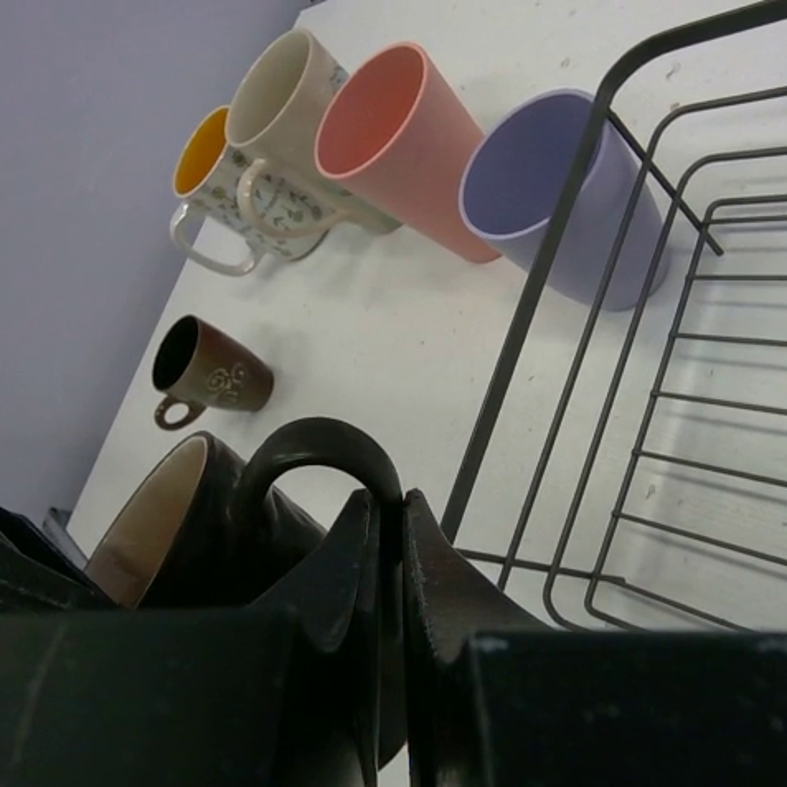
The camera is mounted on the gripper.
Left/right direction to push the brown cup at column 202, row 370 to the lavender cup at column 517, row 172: right.
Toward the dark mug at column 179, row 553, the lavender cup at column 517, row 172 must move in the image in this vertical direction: down.
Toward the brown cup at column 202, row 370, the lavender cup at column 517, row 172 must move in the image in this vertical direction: down.
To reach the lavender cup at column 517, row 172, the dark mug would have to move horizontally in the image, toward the right.
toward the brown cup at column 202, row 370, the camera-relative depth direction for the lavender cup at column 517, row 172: farther
